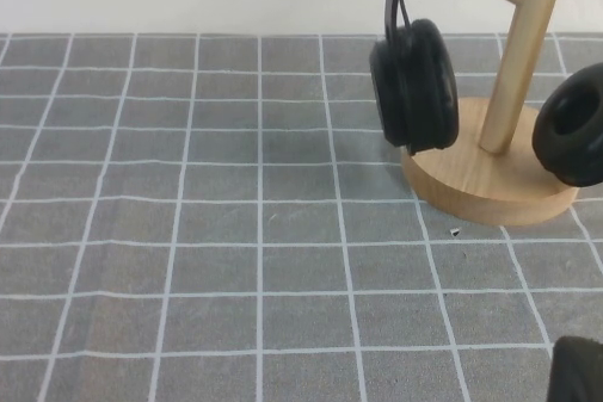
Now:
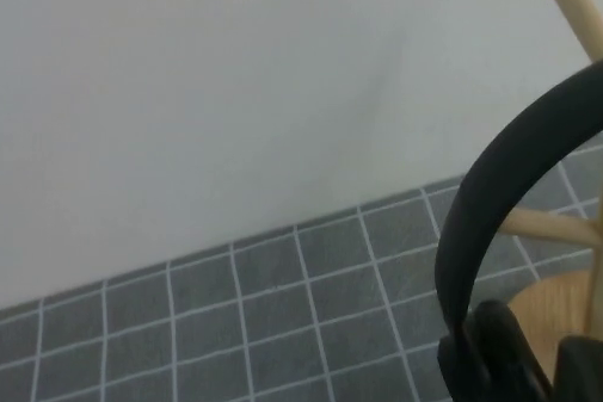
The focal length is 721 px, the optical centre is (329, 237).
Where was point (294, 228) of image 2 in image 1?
[259, 35]
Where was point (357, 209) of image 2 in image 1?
[319, 35]
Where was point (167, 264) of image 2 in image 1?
[135, 34]
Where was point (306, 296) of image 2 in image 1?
[256, 82]
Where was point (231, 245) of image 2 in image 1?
[198, 34]
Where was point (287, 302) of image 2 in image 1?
[238, 81]
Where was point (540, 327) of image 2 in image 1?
hidden
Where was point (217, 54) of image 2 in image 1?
out of view
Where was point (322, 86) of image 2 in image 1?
out of view
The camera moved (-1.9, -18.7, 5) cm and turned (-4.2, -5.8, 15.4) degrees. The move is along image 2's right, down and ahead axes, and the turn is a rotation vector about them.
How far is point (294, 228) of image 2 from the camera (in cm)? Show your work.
Match in image 1: (259, 35)
Lens distortion: small
With the camera's turn undone = (259, 35) rotated by (4.2, 5.8, -15.4) degrees = (272, -4)
Parallax in y = -4 - 228 = -232 px
Pixels from centre = -4 - 237 = -241 px
Depth = (focal length * move down - pixels from centre * move ahead) / parallax = (721 * (-18.7) - (-241) * 5) / (-232) = (-13482.7 - (-1205)) / (-232) = -12277.7 / (-232) = 52.9 cm
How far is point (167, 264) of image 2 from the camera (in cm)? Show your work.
Match in image 1: (135, 34)
Lens distortion: small
With the camera's turn undone = (135, 34) rotated by (4.2, 5.8, -15.4) degrees = (154, 32)
Parallax in y = 32 - 264 = -232 px
Pixels from centre = 32 - 237 = -205 px
Depth = (focal length * move down - pixels from centre * move ahead) / parallax = (721 * (-18.7) - (-205) * 5) / (-232) = (-13482.7 - (-1025)) / (-232) = -12457.7 / (-232) = 53.7 cm
